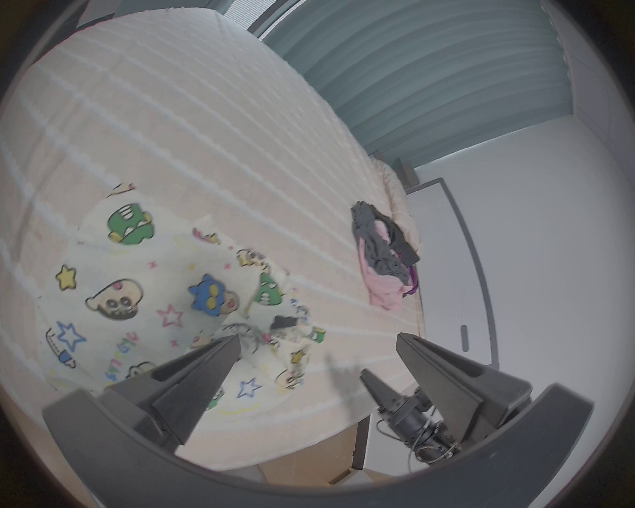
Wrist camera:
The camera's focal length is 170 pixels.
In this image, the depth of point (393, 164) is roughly 155.1 centimeters.
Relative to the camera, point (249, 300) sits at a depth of 18.7 centimeters.
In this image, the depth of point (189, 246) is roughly 15.2 centimeters.
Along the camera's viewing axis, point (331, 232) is 42.7 centimeters out.
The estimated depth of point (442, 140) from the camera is 117.1 centimeters.
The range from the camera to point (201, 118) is 21.8 centimeters.
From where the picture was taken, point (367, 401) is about 35.6 centimeters away.
